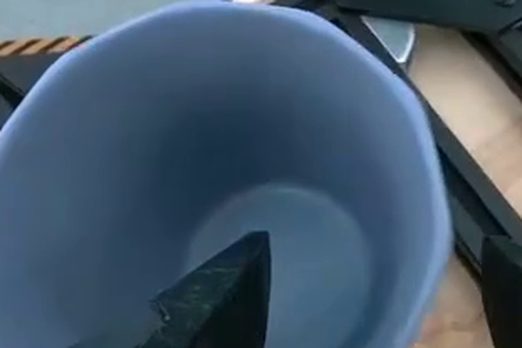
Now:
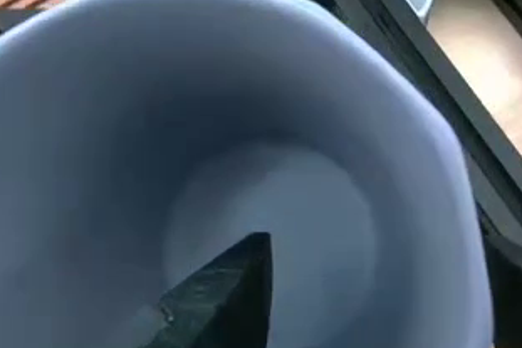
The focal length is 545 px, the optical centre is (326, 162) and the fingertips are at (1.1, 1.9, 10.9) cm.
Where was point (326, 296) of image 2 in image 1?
[323, 323]
